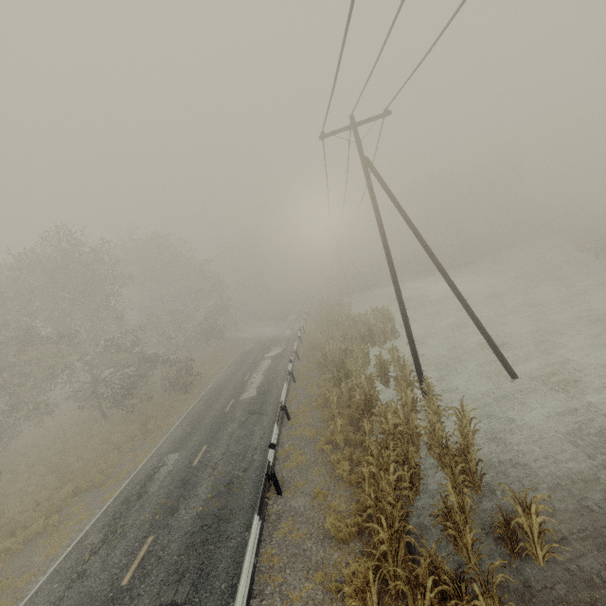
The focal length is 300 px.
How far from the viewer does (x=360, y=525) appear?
8133 millimetres

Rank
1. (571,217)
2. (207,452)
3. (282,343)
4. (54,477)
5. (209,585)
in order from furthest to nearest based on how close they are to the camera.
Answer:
(571,217)
(282,343)
(54,477)
(207,452)
(209,585)

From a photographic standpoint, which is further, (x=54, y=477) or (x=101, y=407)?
(x=101, y=407)

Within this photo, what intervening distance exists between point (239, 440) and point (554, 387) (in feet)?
44.4

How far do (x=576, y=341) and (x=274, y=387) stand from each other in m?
16.6

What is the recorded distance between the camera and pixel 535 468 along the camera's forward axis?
8.59m

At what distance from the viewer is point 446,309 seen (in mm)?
28000

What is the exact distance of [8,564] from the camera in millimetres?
11273

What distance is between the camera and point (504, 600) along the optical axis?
19.4ft

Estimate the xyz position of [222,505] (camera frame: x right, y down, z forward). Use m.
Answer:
(-2.78, 6.94, 10.40)

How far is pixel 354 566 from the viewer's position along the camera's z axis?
6582mm

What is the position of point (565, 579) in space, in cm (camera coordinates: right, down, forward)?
(513, 541, 592)

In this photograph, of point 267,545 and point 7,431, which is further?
point 7,431

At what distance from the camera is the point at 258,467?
471 inches

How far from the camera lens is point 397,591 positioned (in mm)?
6426

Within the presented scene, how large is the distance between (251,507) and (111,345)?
1789 cm

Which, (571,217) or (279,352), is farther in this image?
(571,217)

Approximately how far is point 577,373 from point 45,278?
30369mm

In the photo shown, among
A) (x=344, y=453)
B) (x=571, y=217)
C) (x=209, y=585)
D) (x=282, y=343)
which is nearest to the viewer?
(x=209, y=585)

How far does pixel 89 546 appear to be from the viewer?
10.5 meters
